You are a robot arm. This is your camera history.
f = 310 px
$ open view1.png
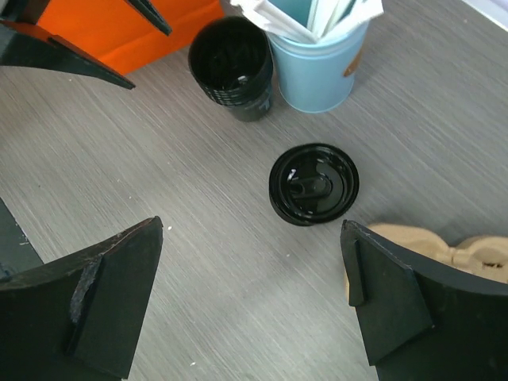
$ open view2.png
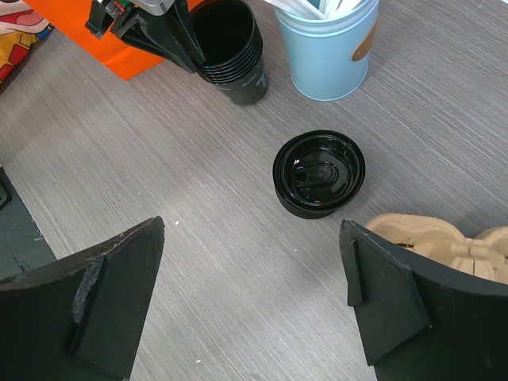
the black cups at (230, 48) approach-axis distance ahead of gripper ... 30.1 cm
